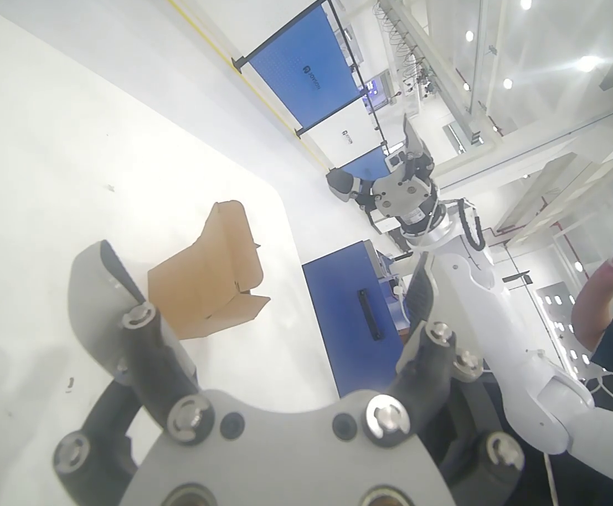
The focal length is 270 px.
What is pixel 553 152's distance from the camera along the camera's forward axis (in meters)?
4.54

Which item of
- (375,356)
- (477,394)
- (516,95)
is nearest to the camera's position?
(477,394)

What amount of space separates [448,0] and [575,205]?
4823mm

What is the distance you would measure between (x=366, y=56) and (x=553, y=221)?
5574mm

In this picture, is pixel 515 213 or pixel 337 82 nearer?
pixel 337 82

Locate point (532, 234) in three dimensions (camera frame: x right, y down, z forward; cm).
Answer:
(548.2, -43.6, 645.7)

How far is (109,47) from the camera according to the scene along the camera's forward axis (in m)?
1.29

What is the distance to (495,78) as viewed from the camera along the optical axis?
4753 millimetres

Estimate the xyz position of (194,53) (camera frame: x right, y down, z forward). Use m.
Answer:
(-0.973, -1.740, 2.134)

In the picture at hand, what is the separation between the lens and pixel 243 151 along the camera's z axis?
2.29 metres

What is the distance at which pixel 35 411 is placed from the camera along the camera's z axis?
0.17m

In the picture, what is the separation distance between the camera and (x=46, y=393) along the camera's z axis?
0.18m

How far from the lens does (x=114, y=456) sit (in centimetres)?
6.6

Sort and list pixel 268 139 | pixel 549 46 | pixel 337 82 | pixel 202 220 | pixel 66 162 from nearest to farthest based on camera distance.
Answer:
pixel 66 162
pixel 202 220
pixel 268 139
pixel 337 82
pixel 549 46

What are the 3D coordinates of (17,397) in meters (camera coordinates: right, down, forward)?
(-0.204, 0.103, 0.163)

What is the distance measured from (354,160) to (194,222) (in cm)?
483.4

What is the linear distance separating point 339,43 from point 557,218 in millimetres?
6306

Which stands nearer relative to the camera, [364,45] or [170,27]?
[170,27]

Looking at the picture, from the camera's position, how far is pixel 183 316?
249mm

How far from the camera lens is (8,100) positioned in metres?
0.21

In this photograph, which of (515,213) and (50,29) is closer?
(50,29)

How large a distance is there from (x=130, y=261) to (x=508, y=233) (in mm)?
8345
